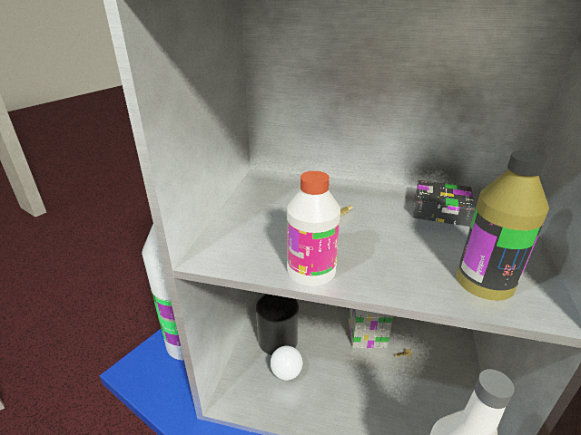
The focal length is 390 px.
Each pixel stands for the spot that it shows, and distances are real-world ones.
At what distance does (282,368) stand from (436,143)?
1.456ft

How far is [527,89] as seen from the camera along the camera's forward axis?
1.779 ft

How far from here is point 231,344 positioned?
0.740 meters

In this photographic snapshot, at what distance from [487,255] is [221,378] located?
501 millimetres

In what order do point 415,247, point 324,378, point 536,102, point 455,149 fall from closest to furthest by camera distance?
point 415,247
point 536,102
point 455,149
point 324,378

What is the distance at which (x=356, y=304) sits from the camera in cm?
43.3

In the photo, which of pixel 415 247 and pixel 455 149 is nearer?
pixel 415 247

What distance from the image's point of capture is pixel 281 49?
0.592m

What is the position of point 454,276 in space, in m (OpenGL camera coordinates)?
(0.193, -0.070, -0.464)

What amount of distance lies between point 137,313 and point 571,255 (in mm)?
1662

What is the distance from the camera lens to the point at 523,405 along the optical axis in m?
0.519

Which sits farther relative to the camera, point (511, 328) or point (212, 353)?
point (212, 353)

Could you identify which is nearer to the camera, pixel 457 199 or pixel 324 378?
pixel 457 199

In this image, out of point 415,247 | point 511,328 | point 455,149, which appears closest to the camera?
point 511,328

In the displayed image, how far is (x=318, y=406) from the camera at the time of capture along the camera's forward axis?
0.653 meters

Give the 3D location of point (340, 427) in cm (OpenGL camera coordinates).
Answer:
(8.0, -33.3, -62.3)

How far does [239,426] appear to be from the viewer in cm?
62.9

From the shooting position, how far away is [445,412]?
644mm

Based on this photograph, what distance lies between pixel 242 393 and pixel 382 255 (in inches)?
14.40

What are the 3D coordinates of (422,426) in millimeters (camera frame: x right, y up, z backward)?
(210, -332, -625)

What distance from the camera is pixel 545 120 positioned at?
55.8 cm

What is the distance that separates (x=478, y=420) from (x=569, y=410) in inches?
23.37

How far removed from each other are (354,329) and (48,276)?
177.5cm
